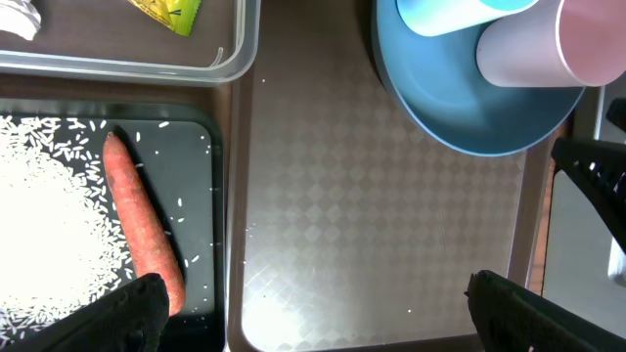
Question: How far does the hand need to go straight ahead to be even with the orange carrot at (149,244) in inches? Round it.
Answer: 4in.

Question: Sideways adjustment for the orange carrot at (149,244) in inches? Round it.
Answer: Left by 4in.

